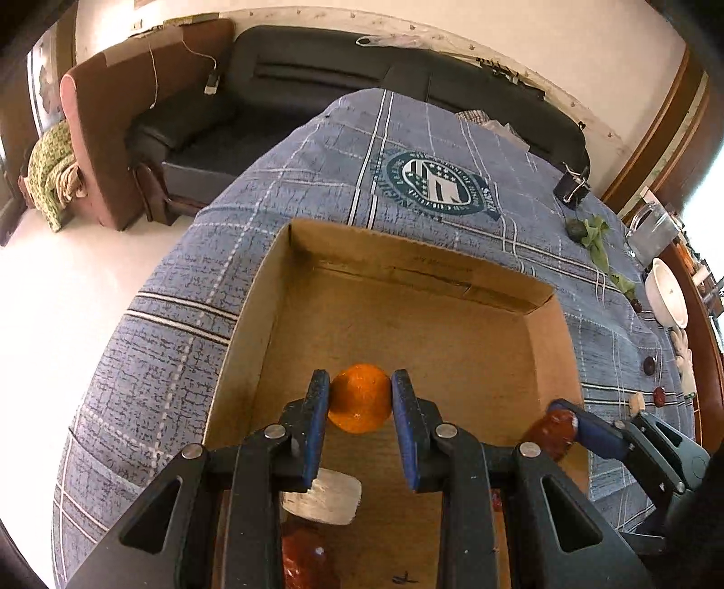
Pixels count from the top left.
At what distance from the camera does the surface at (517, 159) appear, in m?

0.414 metres

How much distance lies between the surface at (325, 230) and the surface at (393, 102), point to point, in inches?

15.7 inches

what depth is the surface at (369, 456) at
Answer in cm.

12.8 centimetres

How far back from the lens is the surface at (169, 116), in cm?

73.5 centimetres

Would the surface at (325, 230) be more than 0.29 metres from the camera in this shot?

no

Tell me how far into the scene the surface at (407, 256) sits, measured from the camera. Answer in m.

0.173 metres

